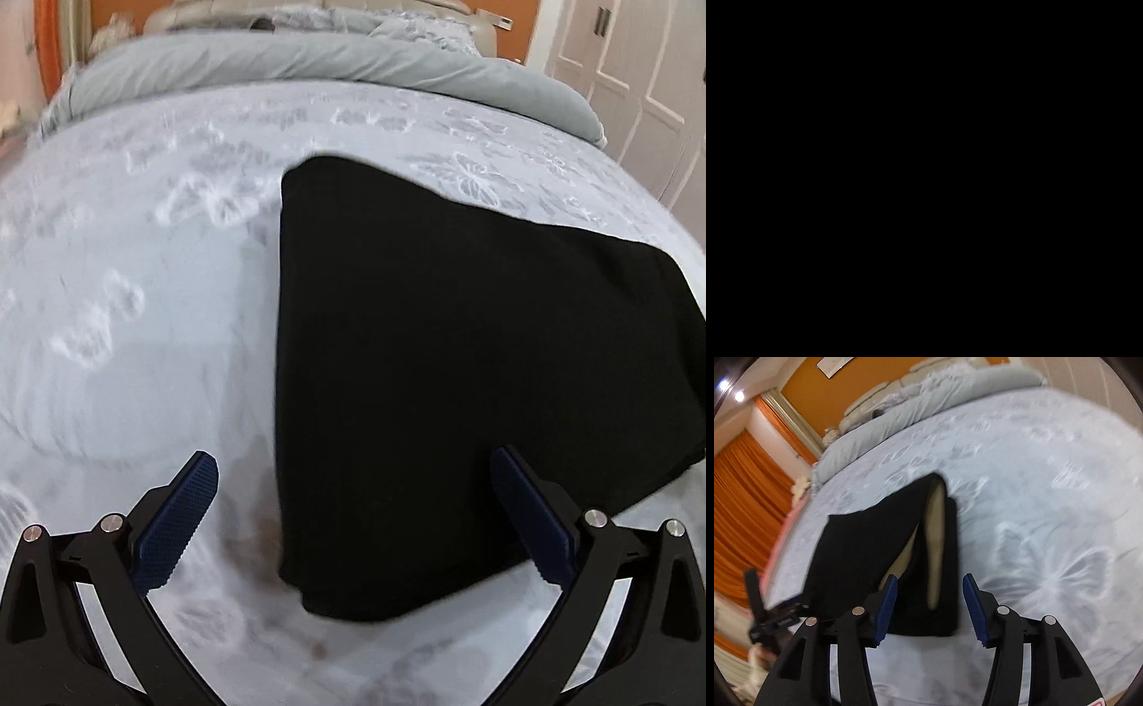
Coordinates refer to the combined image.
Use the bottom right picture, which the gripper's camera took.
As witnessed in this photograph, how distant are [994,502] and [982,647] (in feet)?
0.561

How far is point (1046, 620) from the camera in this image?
0.061m

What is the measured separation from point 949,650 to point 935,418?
827mm

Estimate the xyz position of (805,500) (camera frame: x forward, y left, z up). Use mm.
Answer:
(1626, 1569, 467)

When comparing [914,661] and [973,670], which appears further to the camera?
[914,661]

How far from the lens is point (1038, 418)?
27.3 cm

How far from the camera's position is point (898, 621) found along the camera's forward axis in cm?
15.6

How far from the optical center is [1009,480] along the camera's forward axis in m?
0.212

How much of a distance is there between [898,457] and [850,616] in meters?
0.515

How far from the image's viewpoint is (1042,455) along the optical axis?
20.4 centimetres

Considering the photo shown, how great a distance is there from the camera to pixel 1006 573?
14.9cm

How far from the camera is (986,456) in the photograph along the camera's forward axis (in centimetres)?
26.9

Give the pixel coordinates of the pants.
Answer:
(864,558)

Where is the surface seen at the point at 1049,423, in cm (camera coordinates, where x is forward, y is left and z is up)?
(24.2, -28.2, 26.8)

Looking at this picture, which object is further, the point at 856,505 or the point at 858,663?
the point at 856,505

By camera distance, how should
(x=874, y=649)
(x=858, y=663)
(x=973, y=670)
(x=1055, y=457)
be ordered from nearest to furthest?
(x=858, y=663) → (x=973, y=670) → (x=874, y=649) → (x=1055, y=457)

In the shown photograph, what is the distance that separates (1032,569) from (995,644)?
10.4cm

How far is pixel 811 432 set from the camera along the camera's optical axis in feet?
5.314
